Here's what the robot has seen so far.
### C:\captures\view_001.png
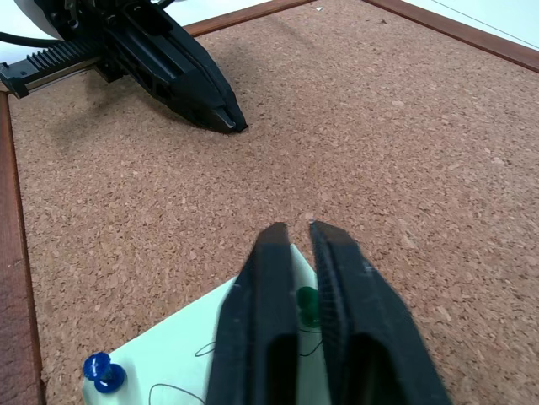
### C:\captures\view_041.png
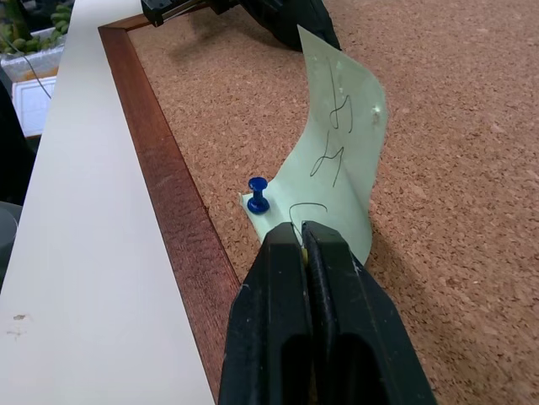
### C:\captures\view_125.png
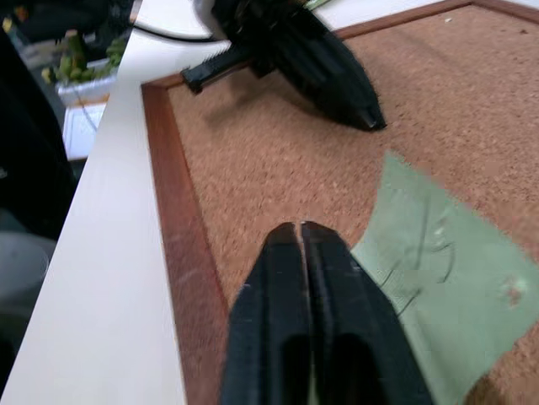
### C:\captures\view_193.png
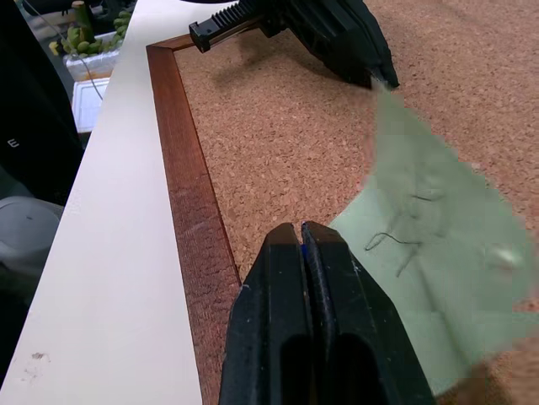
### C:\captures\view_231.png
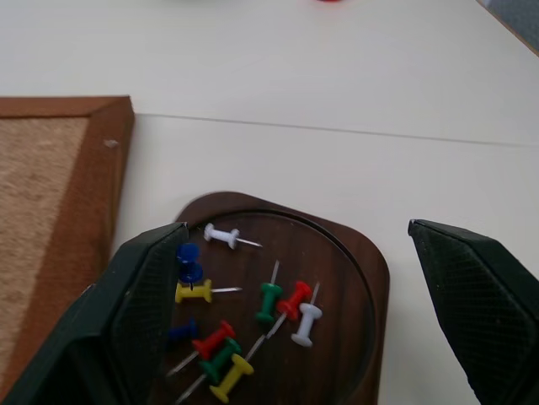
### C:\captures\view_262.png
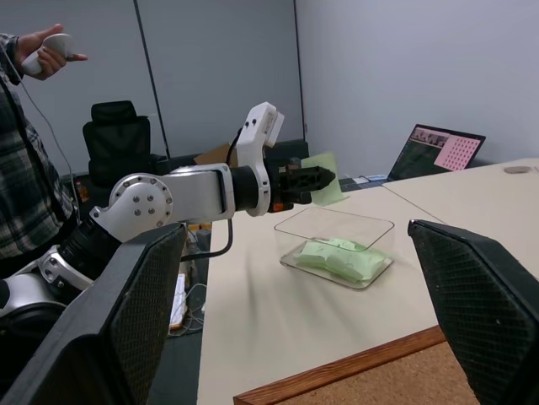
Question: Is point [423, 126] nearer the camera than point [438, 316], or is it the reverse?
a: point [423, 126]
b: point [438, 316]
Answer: b

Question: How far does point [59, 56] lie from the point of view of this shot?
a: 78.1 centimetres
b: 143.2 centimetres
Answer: a

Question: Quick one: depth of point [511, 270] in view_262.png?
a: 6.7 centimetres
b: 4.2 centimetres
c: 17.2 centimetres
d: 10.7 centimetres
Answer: a

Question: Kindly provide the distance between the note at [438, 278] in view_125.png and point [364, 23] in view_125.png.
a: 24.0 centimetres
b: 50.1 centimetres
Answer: a

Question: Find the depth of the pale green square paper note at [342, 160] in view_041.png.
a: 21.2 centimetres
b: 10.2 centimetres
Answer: b

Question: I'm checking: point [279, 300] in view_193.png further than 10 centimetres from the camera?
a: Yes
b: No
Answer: b

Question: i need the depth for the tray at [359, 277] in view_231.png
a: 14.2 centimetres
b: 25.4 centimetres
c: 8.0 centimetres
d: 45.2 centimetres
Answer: a

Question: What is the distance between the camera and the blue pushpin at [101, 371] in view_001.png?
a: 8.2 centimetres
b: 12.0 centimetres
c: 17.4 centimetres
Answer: a

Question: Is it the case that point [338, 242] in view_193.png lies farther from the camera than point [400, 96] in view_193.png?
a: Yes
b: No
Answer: b

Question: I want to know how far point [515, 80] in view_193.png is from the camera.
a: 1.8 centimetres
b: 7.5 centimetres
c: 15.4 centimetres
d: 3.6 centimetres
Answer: c

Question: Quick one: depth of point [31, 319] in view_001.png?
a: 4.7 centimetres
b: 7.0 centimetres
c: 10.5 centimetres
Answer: c

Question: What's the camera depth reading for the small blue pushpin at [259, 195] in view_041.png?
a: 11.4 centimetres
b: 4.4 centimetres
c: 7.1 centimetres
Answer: a

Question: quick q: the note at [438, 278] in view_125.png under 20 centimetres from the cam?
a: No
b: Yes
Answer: b

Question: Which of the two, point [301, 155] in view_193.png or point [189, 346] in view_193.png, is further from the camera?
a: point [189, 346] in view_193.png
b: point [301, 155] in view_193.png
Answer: b

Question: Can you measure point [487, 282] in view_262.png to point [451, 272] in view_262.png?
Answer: 1.3 centimetres

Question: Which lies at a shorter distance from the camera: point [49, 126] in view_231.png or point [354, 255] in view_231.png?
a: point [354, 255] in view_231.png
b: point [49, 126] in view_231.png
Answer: a

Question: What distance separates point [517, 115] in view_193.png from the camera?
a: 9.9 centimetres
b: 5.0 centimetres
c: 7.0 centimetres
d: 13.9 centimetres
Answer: d

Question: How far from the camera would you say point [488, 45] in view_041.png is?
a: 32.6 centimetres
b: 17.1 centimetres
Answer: b

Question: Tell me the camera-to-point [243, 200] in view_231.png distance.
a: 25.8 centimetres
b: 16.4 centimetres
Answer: b

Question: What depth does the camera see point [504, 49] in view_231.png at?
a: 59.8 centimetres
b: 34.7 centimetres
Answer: b

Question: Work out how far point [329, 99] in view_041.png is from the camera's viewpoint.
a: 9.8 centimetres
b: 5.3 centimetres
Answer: a

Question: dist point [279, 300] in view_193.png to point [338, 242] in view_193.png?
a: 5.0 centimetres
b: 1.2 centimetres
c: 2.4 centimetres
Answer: c

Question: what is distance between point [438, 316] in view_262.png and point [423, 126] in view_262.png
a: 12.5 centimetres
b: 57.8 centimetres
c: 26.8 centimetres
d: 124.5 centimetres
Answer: d

